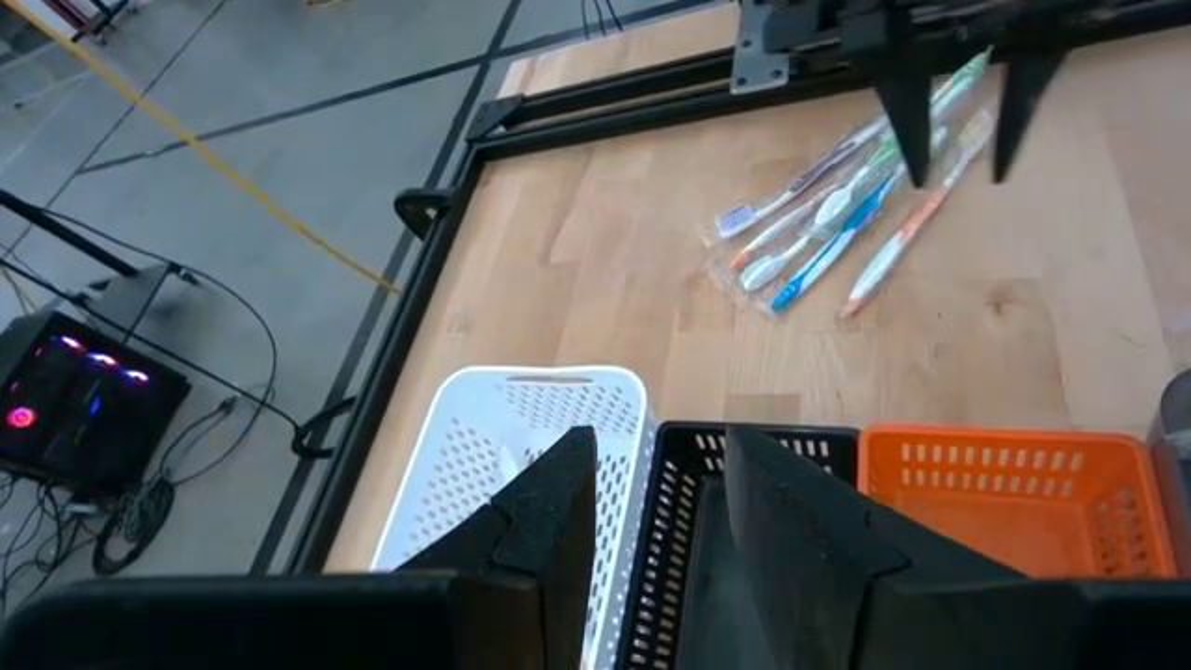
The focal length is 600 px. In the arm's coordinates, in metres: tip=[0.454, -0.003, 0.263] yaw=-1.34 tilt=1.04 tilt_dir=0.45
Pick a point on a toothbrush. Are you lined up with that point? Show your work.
Toothbrush: at (974, 138)
Going straight down, the gripper lands: below the picture
Offset right in the picture ≈ 0.184 m
Offset up in the picture ≈ 0.324 m
Picture right, in the arm's axes = (cos(yaw), sin(yaw)) = (cos(-1.34), sin(-1.34)) = (0.229, -0.973)
Picture up, in the arm's axes = (-sin(yaw), cos(yaw)) = (0.973, 0.229)
Move = offset right × picture right + offset up × picture up = 0.184 × (0.229, -0.973) + 0.324 × (0.973, 0.229) = (0.357, -0.105) m
Goal = tip + move = (0.454, -0.003) + (0.357, -0.105) = (0.811, -0.108) m
Distance to move = √(0.357² + (-0.105)²) = 0.372 m
Lined up (within 0.02 m)? 0.372 ≥ 0.02, so no
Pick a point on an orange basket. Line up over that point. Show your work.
Orange basket: at (1039, 495)
Going straight down, the gripper lands: below the picture
Offset right in the picture ≈ 0.127 m
Offset up in the picture ≈ 0.068 m
Picture right, in the arm's axes = (cos(yaw), sin(yaw)) = (cos(-1.34), sin(-1.34)) = (0.229, -0.973)
Picture up, in the arm's axes = (-sin(yaw), cos(yaw)) = (0.973, 0.229)
Move = offset right × picture right + offset up × picture up = 0.127 × (0.229, -0.973) + 0.068 × (0.973, 0.229) = (0.095, -0.108) m
Goal = tip + move = (0.454, -0.003) + (0.095, -0.108) = (0.549, -0.111) m
Distance to move = √(0.095² + (-0.108)²) = 0.144 m
Already lined up (within 0.02 m)? 0.144 ≥ 0.02, so no
